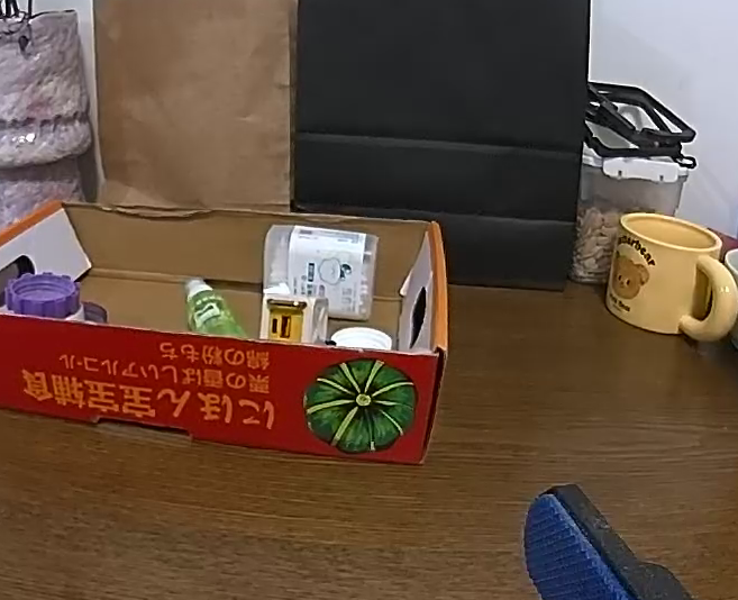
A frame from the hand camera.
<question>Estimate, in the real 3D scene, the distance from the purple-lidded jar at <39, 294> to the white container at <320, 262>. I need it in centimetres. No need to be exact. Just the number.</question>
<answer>20</answer>
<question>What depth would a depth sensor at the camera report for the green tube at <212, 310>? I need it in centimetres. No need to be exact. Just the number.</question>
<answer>45</answer>
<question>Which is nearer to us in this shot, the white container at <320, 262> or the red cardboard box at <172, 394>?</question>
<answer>red cardboard box</answer>
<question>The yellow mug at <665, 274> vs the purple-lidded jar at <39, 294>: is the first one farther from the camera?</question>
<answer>Yes.</answer>
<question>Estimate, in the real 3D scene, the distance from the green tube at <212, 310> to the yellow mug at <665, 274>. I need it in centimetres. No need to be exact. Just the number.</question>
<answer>35</answer>
